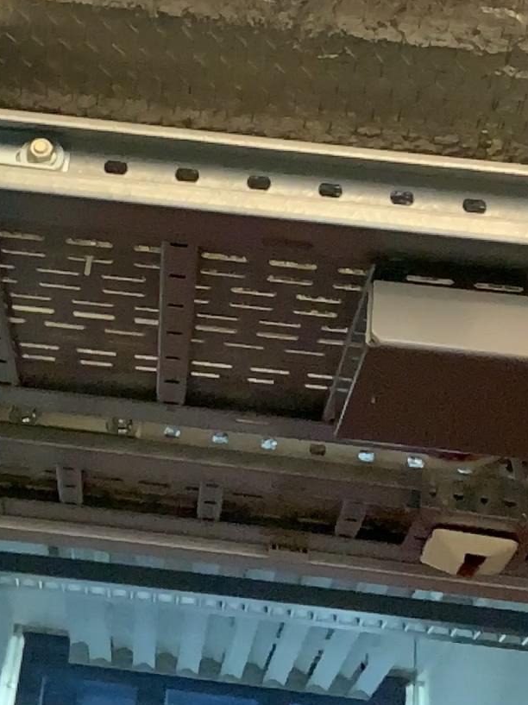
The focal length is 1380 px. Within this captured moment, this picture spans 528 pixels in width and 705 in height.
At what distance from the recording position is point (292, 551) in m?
1.52

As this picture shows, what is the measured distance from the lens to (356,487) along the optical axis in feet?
4.42

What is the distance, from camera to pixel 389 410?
3.40 feet

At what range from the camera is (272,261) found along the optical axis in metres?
1.02

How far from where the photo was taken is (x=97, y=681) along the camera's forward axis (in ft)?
7.83

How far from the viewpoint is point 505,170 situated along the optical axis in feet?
3.18

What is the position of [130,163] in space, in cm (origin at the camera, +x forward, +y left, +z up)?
(93, 9, 13)

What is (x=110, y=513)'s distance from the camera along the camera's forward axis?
152cm

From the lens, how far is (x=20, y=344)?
116 centimetres

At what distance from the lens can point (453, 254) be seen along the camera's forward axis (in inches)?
37.4

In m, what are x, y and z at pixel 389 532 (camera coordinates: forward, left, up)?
(1.46, -0.13, -0.19)

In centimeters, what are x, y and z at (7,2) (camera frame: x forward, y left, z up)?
(104, 20, 27)
